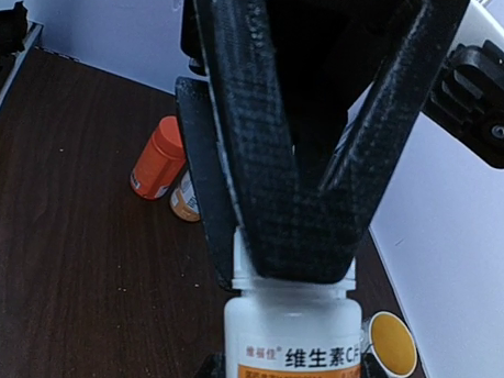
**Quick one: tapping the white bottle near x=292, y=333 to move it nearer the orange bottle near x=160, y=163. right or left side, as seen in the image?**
right

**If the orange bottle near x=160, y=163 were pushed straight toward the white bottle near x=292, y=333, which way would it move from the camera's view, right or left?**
right

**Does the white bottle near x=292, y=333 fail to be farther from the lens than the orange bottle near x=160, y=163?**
yes

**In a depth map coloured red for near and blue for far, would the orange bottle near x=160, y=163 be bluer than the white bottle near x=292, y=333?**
yes

